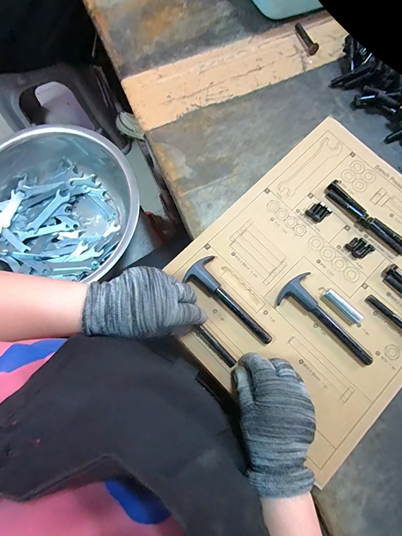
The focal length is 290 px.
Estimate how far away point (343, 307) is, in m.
0.34
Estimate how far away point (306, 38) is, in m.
0.46
